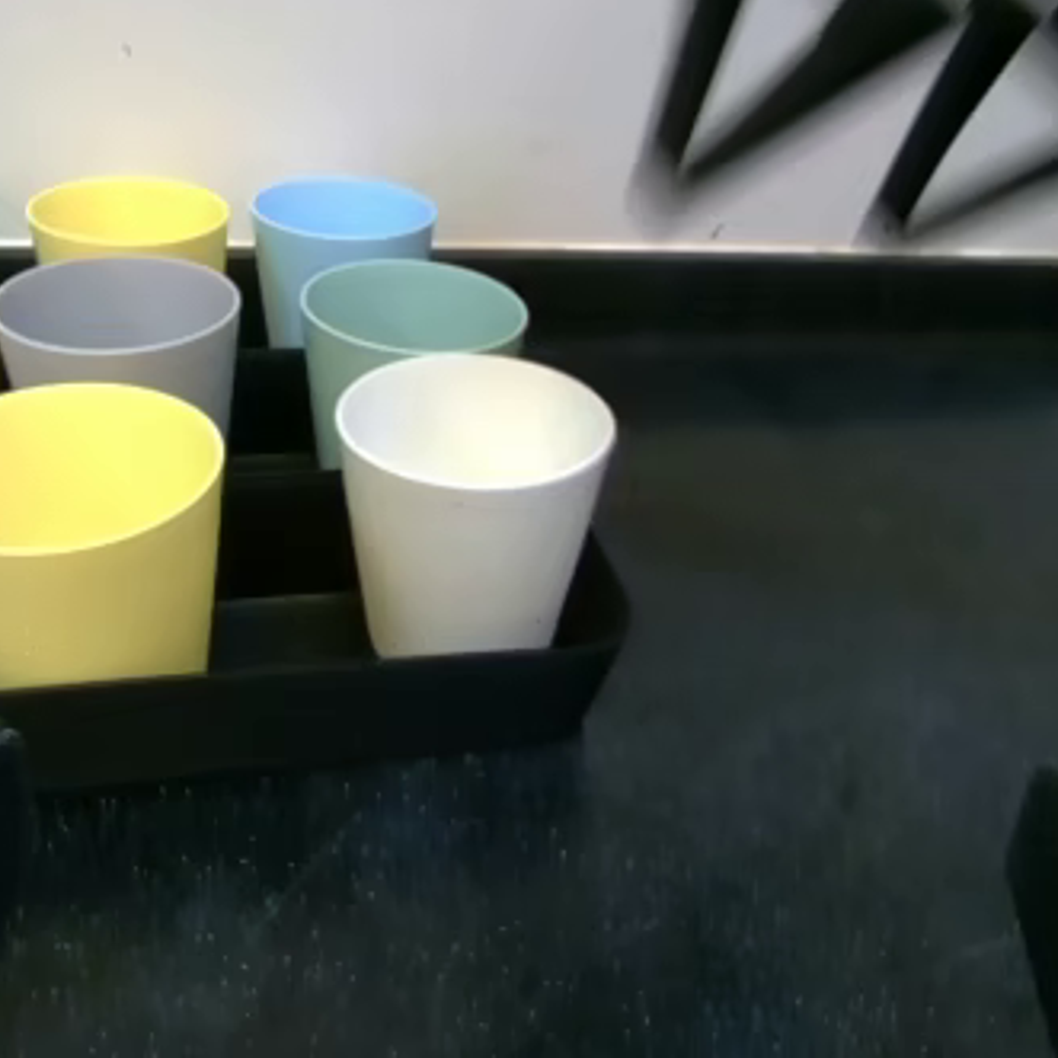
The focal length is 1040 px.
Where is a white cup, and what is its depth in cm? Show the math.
Position in the image: (477, 436)
Opposite edges: (472, 356), (490, 650)
Size in pixels = √((490 - 472)² + (650 - 356)²) = 295 px
True size ≈ 8.7 cm
Depth = focal length × true size / size in pixels = 1040 × 8.7 / 295 = 30.7 cm
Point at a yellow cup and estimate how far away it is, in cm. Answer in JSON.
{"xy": [59, 484], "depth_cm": 28.1}
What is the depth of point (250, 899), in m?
0.249
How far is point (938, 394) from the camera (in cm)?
52.7
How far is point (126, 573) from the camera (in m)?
0.234
